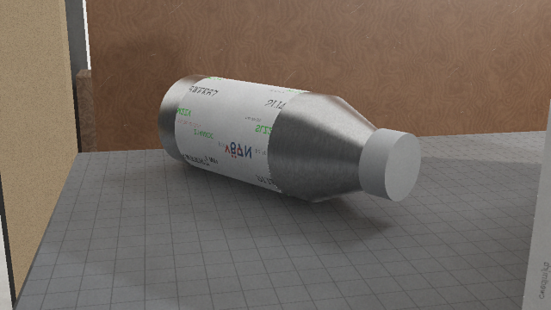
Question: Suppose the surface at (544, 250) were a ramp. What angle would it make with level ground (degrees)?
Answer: 90

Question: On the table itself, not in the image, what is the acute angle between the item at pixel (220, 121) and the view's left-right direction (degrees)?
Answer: 42

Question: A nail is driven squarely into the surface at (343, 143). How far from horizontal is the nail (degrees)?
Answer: 30

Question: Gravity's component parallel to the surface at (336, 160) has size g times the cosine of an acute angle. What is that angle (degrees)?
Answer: 6

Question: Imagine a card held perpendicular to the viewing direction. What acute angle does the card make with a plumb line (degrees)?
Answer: 16

